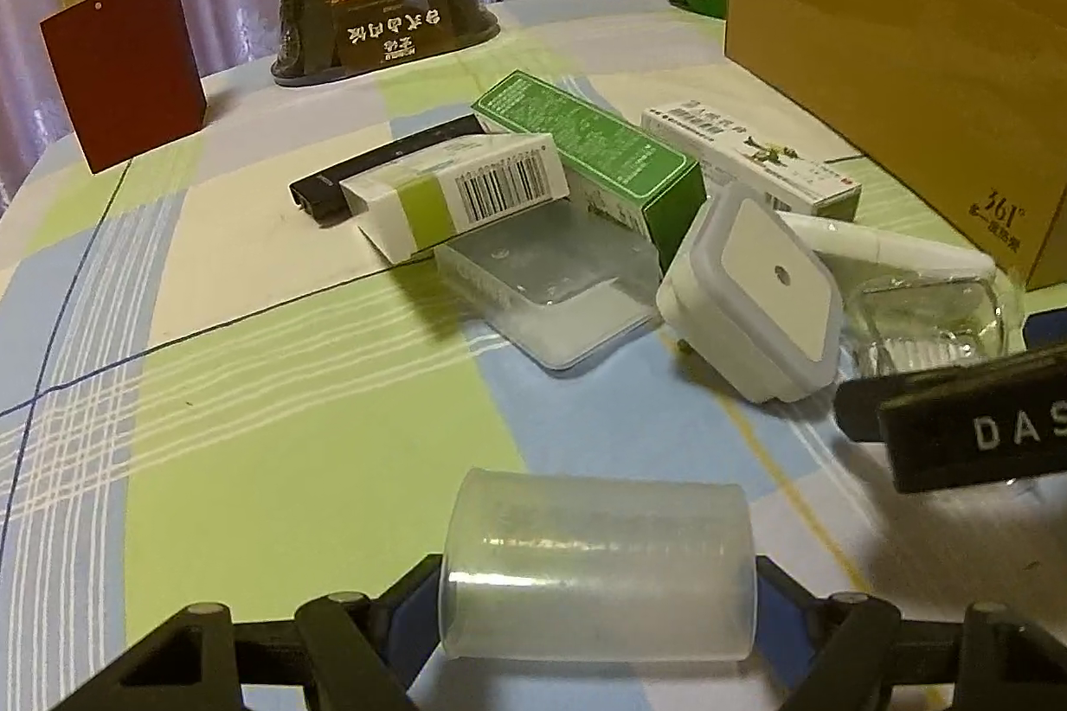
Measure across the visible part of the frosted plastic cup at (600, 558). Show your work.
Actual size ≈ 4.4 cm
Edge pixels: (595, 663), (605, 478)
Size in the image = √((605 − 595)² + (663 − 478)²) = 185 px
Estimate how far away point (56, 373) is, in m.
0.237
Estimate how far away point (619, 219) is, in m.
0.233
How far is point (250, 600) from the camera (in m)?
0.170
